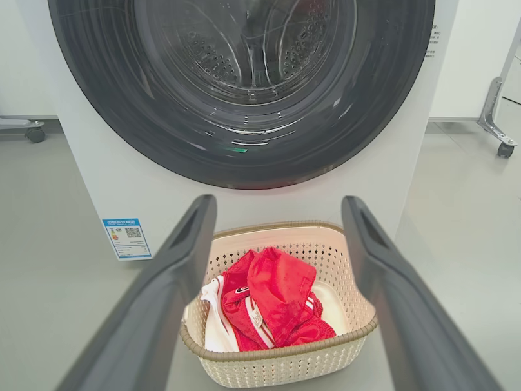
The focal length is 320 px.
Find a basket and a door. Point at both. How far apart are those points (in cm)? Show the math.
Basket: at (285, 365), depth: about 38.8 cm
Door: at (84, 75), depth: about 40.0 cm
Difference across the image: about 44.9 cm
Depth difference = 40.0 - 38.8 = 1.2 cm
Distance = sqrt(difference across the image^2 + depth difference^2) = sqrt(44.9^2 + 1.2^2) = 44.9 cm
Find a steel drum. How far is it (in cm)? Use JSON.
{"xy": [246, 49], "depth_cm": 46.9}
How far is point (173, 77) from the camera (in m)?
0.464
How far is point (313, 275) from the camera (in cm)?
55.3
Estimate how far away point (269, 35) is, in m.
0.457
